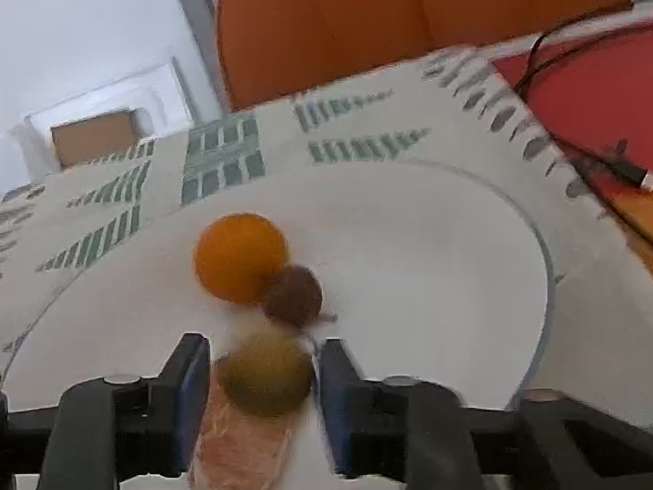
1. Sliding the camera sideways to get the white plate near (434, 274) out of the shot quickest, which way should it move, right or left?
left
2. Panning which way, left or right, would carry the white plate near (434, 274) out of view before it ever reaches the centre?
left
